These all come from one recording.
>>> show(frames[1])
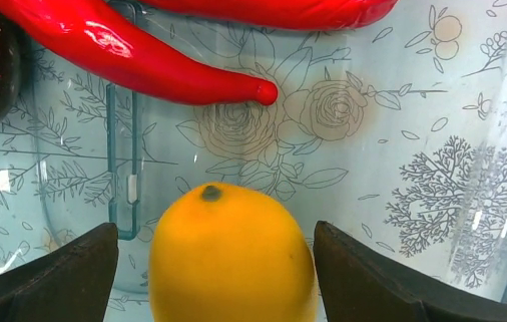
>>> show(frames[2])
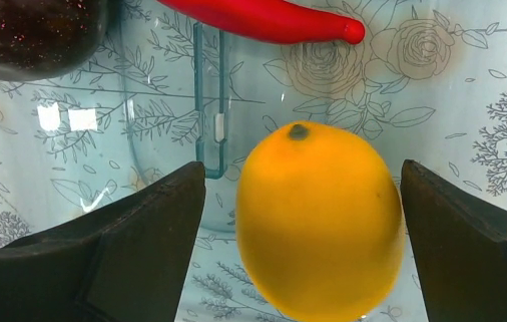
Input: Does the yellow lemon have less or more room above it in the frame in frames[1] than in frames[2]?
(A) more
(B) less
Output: A
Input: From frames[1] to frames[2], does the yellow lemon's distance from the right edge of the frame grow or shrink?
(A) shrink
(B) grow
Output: A
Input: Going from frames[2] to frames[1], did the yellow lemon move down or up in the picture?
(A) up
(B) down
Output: B
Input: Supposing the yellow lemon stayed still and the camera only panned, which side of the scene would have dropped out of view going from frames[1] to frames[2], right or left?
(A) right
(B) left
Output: A
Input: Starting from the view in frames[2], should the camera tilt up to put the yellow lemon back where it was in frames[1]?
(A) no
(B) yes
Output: B
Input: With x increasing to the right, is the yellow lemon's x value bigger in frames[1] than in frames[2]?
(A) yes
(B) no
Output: B
